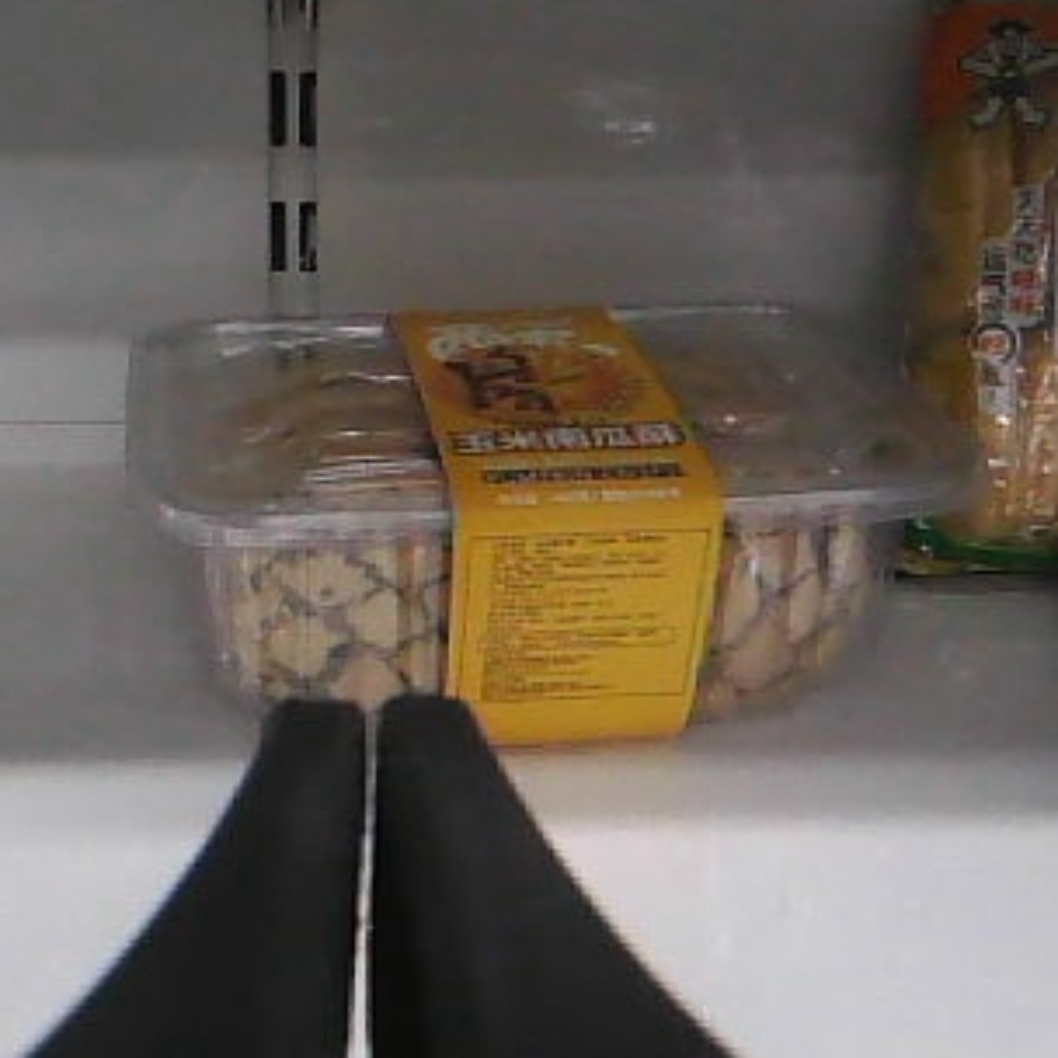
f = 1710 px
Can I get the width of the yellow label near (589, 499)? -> 72mm
